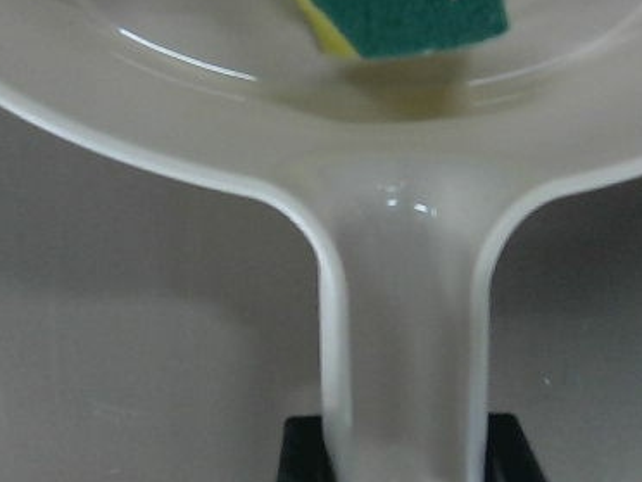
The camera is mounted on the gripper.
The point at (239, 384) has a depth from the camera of 0.22 meters.
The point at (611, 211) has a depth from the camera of 0.21 meters.
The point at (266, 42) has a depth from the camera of 0.19 meters.
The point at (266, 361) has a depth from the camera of 0.22 meters.
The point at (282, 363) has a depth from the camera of 0.22 meters.
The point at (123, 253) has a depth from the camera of 0.21 meters.
